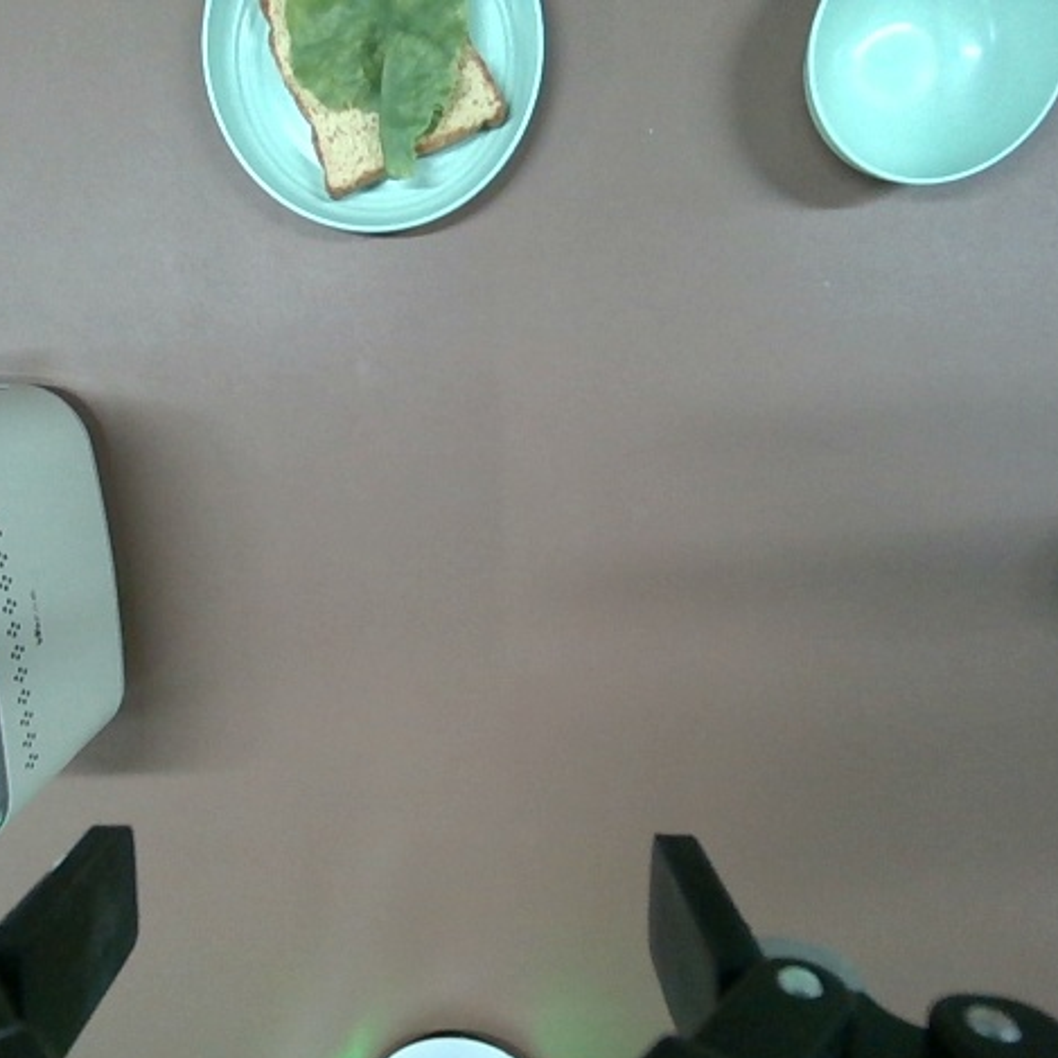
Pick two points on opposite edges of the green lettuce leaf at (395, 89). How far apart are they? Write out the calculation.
Physical span ~ 8.4 cm
Opposite edges: (307, 89), (452, 89)
Span in pixels = 452 - 307 = 145 px
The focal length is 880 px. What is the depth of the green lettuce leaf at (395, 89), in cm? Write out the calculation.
Distance = focal length * physical span / span in pixels = 880 * 8.4 / 145 = 51.0 cm
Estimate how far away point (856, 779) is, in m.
0.619
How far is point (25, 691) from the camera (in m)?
0.486
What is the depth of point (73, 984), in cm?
12.6
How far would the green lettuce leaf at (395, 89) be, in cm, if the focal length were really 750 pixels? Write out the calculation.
Distance = focal length * physical span / span in pixels = 750 * 8.4 / 145 = 43.4 cm
